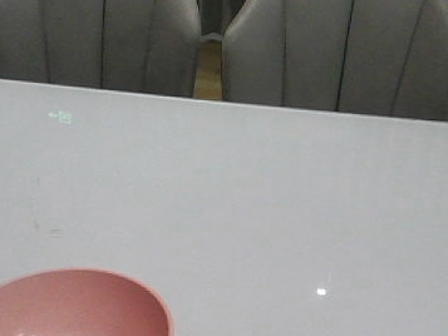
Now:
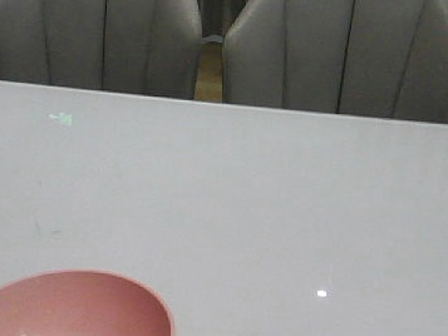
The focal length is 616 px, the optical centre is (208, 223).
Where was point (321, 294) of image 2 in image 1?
[321, 292]
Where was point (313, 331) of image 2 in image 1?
[312, 330]
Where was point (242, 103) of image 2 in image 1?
[241, 101]
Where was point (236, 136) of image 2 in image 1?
[235, 134]
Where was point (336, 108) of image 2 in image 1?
[336, 106]
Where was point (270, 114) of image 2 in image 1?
[269, 112]
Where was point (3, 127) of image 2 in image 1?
[1, 125]
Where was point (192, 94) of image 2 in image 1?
[191, 93]
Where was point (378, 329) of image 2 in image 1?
[377, 327]
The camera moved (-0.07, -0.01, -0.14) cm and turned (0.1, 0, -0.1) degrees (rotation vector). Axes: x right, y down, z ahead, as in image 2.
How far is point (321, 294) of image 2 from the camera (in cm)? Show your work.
Same point in image 1: (321, 292)
Lens distortion: small
With the camera's turn undone = (321, 292) rotated by (-0.1, 0, 0.1) degrees = (321, 293)
Shift in y = 293 - 294 = -1 px, too small to triangulate
Depth ≈ 51.2 cm
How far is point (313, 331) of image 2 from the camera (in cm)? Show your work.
Same point in image 1: (312, 330)
Lens distortion: small
With the camera's turn undone = (312, 330) rotated by (-0.1, 0, 0.1) degrees = (312, 331)
Shift in x = 312 - 313 = -1 px, too small to triangulate
Depth ≈ 47.1 cm
